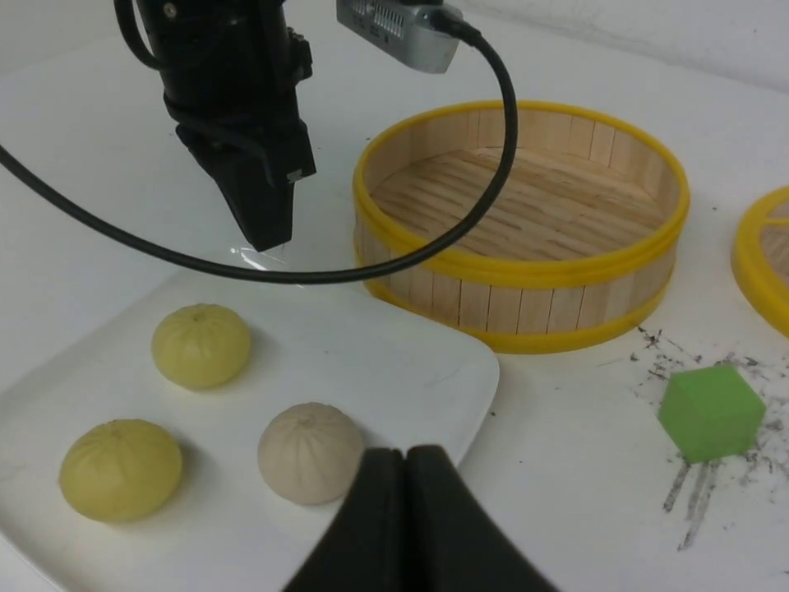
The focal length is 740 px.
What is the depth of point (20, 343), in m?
0.478
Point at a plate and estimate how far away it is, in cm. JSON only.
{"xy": [347, 352], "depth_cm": 45.1}
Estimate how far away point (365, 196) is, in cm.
48.2
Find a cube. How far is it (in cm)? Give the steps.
Position in the image: (712, 409)
Edge pixels: (704, 369), (720, 457)
Span in the image = √((720 - 704)² + (457 - 369)²) = 89 px
Physical span ≈ 4.5 cm
Distance from the camera = focal length · physical span / span in the image = 740 · 4.5 / 89 = 37.4 cm
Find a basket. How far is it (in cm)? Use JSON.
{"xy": [548, 282], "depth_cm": 41.8}
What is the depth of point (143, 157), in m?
0.666
